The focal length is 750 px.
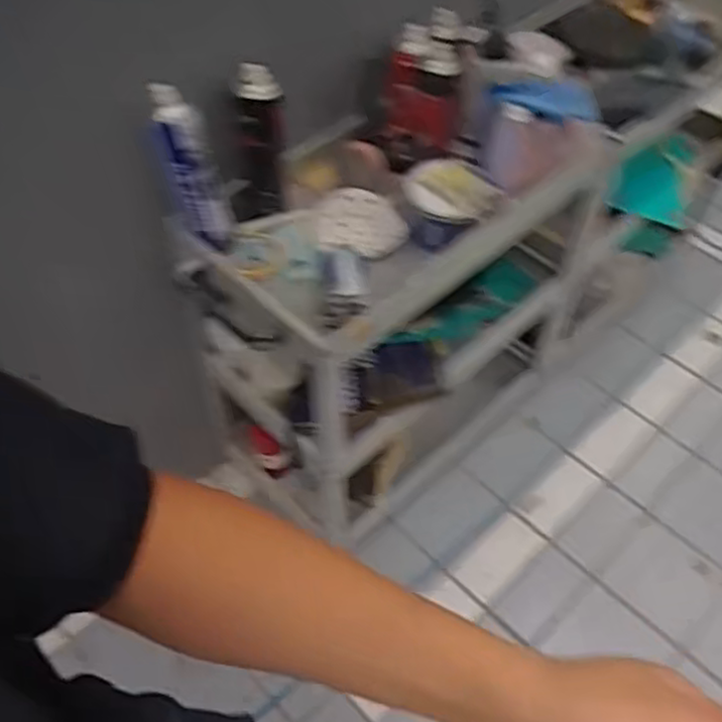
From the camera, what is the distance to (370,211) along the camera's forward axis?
1.163 metres

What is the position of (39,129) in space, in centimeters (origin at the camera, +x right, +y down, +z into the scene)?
(-41.6, -30.0, 97.4)

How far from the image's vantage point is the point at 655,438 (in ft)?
5.632

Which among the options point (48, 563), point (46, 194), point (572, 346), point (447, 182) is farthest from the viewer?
point (572, 346)

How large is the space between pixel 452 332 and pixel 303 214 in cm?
40.6

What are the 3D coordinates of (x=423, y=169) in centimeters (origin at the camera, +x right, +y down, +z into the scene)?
(9.6, -29.6, 116.6)

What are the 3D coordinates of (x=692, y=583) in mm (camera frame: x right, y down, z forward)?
(676, 454, 1533)

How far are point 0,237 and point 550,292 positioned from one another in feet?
3.211

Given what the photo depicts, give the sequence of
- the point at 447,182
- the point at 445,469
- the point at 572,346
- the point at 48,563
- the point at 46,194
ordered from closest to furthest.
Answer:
the point at 48,563 < the point at 46,194 < the point at 447,182 < the point at 445,469 < the point at 572,346

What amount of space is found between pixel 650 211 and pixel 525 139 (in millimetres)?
481

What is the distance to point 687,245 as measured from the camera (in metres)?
1.952

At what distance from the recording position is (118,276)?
1.119m

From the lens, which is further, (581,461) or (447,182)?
(581,461)

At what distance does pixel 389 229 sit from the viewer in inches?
45.74

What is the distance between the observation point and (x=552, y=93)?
1.122m

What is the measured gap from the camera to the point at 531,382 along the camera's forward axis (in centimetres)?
170.7

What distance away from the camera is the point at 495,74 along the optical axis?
114.5cm

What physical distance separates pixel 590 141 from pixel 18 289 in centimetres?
93.5

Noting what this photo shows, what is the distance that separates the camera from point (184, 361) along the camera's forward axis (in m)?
1.185

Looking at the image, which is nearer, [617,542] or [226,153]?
[226,153]

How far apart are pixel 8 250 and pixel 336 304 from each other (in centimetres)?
50.0

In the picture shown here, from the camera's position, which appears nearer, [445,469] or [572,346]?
[445,469]

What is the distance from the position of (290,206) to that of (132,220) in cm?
25.4
